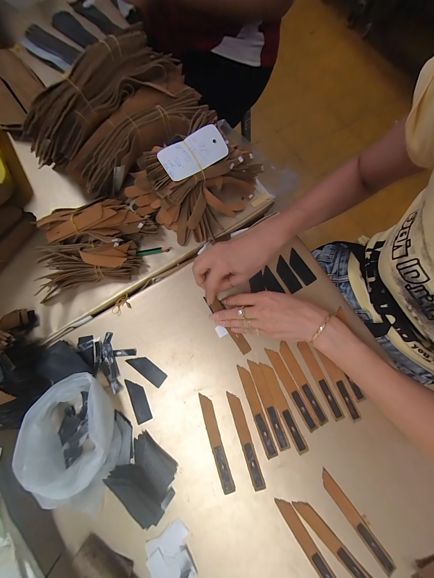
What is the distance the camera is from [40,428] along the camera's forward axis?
26.0 centimetres

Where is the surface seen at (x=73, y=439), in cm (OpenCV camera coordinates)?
(-20.0, 21.0, 29.3)

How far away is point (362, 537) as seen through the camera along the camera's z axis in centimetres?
27.1

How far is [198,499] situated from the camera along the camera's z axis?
0.285 meters

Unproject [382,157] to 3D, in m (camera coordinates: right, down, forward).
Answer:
(0.219, -0.174, 0.277)

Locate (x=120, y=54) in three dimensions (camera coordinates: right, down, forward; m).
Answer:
(-0.148, -0.360, 0.322)

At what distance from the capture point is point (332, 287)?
1.140 ft

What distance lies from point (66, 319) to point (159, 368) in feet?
0.561

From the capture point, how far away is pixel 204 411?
0.311 meters

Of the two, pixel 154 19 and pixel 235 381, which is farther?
pixel 154 19

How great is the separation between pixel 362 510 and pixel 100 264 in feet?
1.652

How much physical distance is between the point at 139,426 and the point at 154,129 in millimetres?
482

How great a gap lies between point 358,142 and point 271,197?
4.804ft

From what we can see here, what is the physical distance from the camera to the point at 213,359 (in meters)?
0.328

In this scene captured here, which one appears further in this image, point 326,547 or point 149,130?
point 149,130

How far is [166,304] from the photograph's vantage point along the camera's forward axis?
1.150 feet

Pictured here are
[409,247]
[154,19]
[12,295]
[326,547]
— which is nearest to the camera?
[409,247]

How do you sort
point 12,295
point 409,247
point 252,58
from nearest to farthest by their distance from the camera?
1. point 409,247
2. point 12,295
3. point 252,58

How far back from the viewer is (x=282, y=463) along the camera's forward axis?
0.965 feet

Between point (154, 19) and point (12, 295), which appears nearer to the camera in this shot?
point (12, 295)

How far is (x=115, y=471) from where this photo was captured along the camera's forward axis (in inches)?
11.15

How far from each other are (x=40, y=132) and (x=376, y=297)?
0.565 m

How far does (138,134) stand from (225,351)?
0.391 meters
